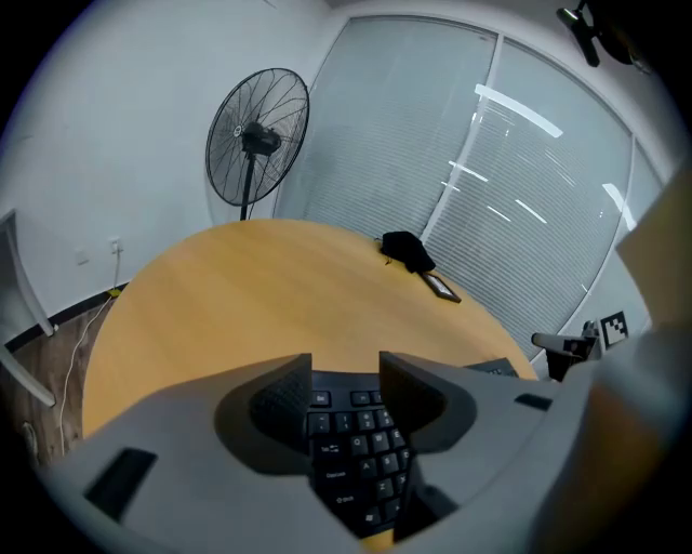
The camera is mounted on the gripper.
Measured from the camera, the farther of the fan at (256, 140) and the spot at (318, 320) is the fan at (256, 140).
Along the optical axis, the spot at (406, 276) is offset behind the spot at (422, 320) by eighteen centimetres.
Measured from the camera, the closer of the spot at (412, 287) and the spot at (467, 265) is the spot at (412, 287).
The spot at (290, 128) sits seventy-two centimetres from the camera.
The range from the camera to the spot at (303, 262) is thirty-four centimetres.
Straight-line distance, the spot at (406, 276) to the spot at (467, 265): fifty centimetres.
